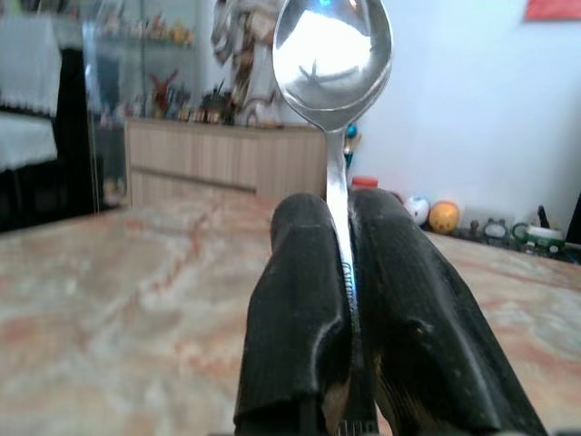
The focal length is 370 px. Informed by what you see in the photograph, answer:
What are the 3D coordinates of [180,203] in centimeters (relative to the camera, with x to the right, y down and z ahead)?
(-26.3, -1.6, 85.3)

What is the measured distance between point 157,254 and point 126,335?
0.21 m

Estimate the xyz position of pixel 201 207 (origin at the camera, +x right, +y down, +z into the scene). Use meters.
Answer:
(-0.211, -0.008, 0.840)

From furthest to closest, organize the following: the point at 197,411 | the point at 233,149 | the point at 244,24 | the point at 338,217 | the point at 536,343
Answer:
the point at 244,24
the point at 233,149
the point at 536,343
the point at 197,411
the point at 338,217

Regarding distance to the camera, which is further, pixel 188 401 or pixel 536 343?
pixel 536 343

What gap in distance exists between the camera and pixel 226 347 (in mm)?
364

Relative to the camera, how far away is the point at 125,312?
0.41m

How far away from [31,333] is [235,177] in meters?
0.79

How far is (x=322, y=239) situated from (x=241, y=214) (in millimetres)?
745

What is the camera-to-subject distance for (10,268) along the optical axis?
0.49 meters

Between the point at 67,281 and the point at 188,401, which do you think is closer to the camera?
the point at 188,401

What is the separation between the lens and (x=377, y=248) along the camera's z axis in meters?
0.07

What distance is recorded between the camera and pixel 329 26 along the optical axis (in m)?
0.11

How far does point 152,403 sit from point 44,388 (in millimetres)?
92

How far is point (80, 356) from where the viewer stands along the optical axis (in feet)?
1.10

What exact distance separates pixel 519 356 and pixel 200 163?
99.7cm

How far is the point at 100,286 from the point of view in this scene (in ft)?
1.52

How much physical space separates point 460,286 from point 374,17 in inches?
3.43

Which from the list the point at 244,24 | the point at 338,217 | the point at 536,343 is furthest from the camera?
the point at 244,24

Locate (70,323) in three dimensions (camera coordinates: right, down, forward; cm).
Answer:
(-23.5, 11.9, 38.3)

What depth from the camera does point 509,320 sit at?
45.9 centimetres

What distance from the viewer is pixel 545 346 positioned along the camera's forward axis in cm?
41.1
